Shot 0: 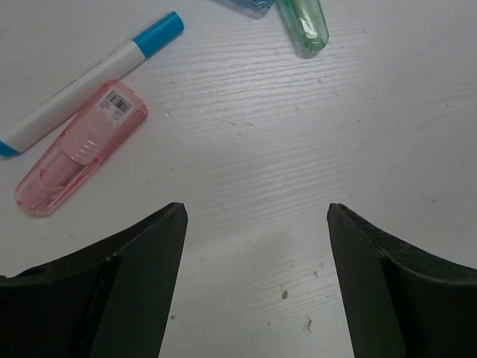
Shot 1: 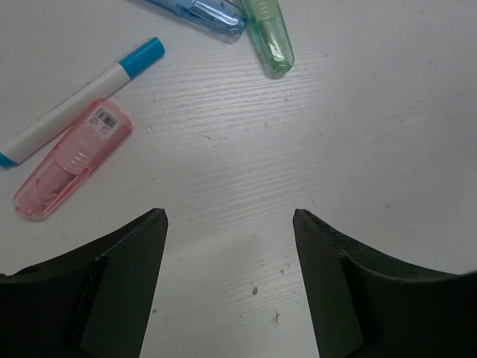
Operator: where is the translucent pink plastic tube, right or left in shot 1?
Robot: left
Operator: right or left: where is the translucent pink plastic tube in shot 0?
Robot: left
